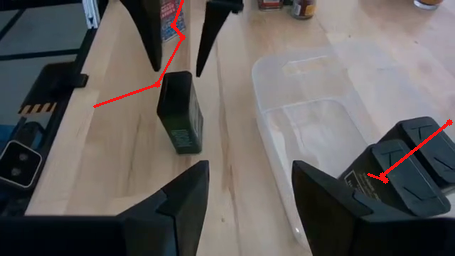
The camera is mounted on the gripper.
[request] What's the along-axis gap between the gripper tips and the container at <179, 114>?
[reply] about 12 cm
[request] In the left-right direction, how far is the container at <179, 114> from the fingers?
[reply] left 6 cm
